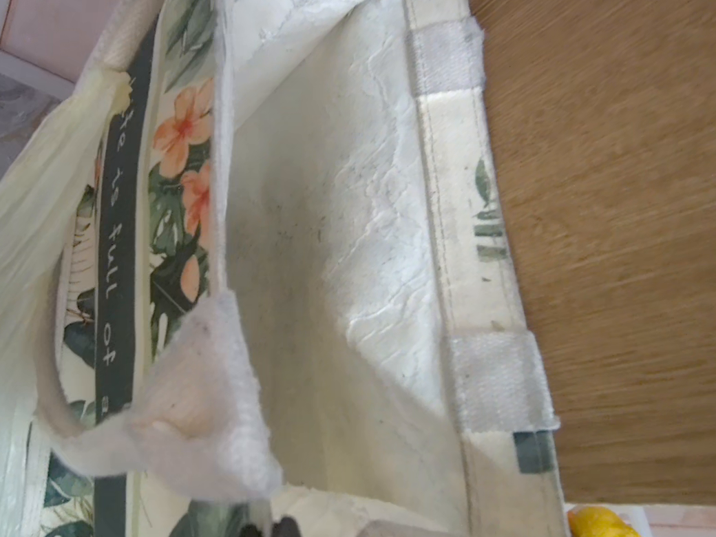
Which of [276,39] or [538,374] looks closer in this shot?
[538,374]

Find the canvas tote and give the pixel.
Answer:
(334, 259)

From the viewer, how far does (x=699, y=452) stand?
0.559 ft

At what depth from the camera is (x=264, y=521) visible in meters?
0.088

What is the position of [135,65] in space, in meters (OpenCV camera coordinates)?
(-0.086, -0.073, 0.167)

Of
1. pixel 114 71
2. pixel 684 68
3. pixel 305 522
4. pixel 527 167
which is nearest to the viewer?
pixel 305 522

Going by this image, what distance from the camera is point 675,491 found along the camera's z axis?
0.172m

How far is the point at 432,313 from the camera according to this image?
205 mm

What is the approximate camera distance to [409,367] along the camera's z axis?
0.651ft

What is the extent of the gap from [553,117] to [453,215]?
58mm

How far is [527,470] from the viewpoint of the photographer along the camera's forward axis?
0.578ft

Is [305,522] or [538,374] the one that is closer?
[305,522]

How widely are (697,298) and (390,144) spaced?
0.125 metres

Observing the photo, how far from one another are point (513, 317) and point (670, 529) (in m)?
0.576

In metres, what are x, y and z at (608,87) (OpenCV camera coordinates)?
(0.097, -0.068, 0.213)

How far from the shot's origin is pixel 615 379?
0.620ft

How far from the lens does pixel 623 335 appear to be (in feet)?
0.625

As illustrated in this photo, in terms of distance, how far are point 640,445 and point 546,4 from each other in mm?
181
